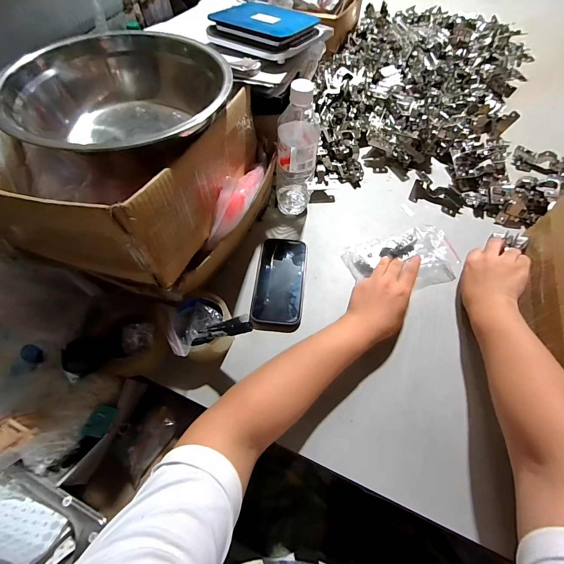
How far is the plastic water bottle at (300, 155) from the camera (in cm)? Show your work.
Opposite edges: (300, 78), (295, 216)
Actual size across the view ≈ 23.4 cm
Size in pixels = √((300 − 295)² + (216 − 78)²) = 138 px
Focal length ≈ 300 px
Distance from the camera = focal length × actual size / size in pixels = 300 × 23.4 / 138 = 50.9 cm
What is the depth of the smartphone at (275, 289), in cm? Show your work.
Opposite edges: (284, 238), (273, 327)
Actual size across the view ≈ 15.1 cm
Size in pixels = √((284 − 273)² + (327 − 238)²) = 90 px
Distance from the camera = focal length × actual size / size in pixels = 300 × 15.1 / 90 = 50.3 cm
